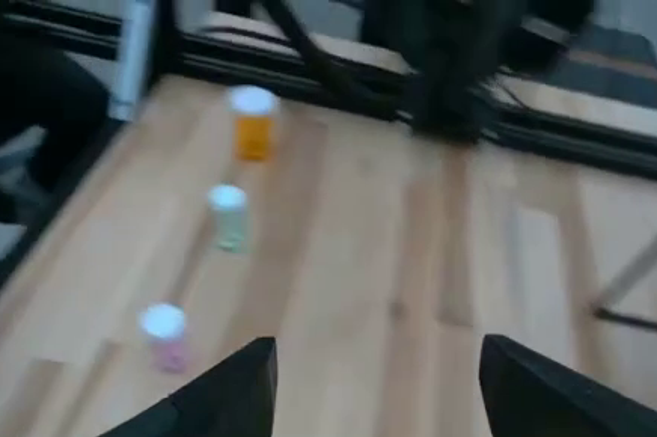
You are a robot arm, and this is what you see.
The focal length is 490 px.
### How far do the arm's fingertips sit from the white cap located at 163,318? Reply in plain English.
Distance from the fingertips to the white cap located at 163,318: 26.4 centimeters.

